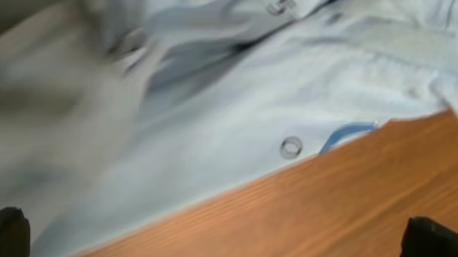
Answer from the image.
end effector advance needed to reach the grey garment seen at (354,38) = 15 cm
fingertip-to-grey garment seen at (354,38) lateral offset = 8 cm to the right
